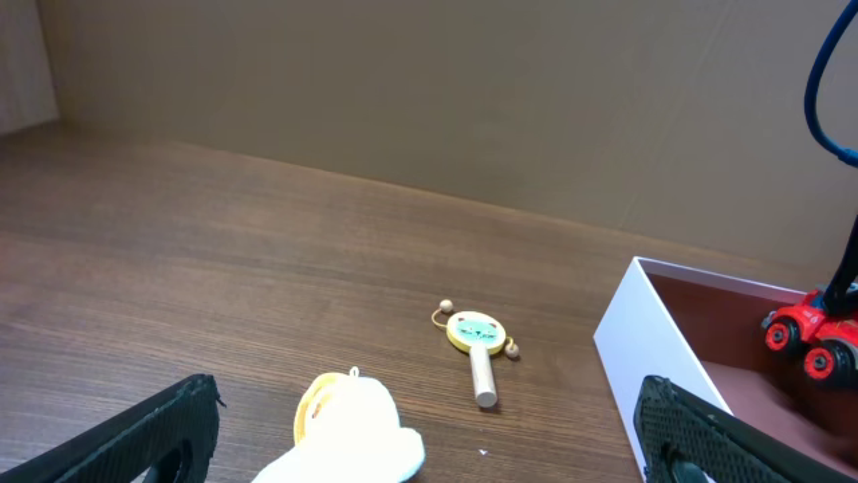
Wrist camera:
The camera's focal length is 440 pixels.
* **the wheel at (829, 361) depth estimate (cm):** 29.8
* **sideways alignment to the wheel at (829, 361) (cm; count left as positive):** -27.6
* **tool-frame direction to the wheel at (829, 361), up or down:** down
